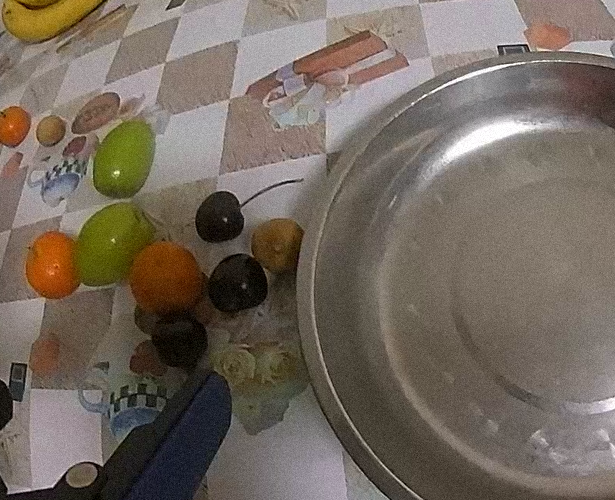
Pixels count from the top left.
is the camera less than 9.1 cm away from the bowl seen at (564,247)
no

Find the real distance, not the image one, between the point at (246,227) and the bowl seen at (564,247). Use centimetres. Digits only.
16.2

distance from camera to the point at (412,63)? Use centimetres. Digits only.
27.2

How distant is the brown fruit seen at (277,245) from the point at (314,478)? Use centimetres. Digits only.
10.4

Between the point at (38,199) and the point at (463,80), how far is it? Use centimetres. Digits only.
31.9

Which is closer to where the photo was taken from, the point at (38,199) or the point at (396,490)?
point at (396,490)

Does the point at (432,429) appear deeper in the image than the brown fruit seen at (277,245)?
no

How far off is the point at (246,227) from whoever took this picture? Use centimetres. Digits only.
25.7

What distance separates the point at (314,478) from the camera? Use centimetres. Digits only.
18.9

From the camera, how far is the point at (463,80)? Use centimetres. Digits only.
21.7

